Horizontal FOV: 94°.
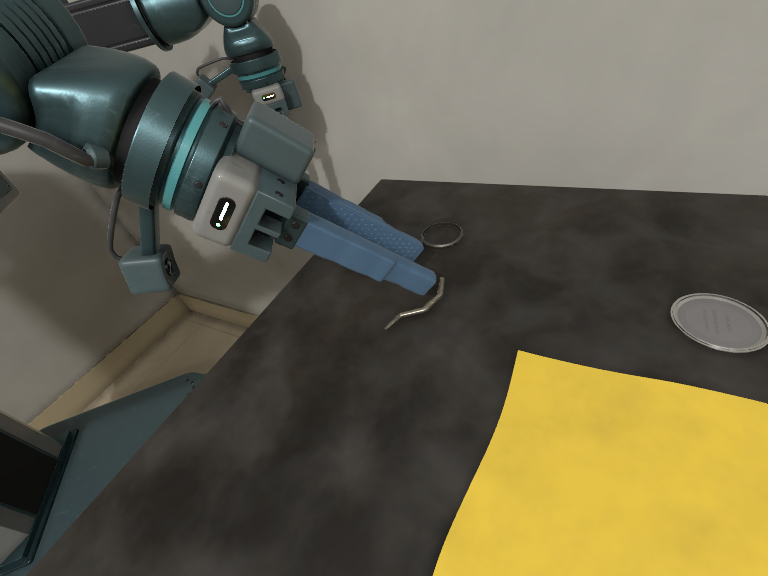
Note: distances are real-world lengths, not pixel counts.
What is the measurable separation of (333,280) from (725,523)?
0.281 m

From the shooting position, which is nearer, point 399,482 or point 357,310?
point 399,482

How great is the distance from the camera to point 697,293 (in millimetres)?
238

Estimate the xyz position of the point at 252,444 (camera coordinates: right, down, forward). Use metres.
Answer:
(-0.083, 0.098, 0.225)

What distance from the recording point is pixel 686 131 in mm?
412

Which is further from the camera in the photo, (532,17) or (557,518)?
(532,17)

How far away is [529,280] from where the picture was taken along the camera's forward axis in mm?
280

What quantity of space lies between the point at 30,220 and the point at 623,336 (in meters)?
1.496

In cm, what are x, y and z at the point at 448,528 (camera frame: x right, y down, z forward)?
(3.1, 11.6, 17.2)

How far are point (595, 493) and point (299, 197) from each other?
23.2 cm

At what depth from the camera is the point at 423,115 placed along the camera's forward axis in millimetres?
535

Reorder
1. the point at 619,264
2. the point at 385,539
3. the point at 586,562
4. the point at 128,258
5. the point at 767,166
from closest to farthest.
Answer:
the point at 586,562 < the point at 385,539 < the point at 128,258 < the point at 619,264 < the point at 767,166

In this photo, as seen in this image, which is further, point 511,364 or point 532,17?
point 532,17

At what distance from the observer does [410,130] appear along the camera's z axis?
560 mm

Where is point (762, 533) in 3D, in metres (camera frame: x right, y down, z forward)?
(0.157, 0.102, 0.149)

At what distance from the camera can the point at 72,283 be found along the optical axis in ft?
3.906

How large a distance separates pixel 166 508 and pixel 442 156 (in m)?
0.538

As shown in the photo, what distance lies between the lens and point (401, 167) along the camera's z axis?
0.613m

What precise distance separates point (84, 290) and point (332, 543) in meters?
1.451

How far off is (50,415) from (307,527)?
59.09 inches

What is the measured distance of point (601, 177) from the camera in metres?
0.485

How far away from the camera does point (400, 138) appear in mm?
577

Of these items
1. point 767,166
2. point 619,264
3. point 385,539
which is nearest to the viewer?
point 385,539
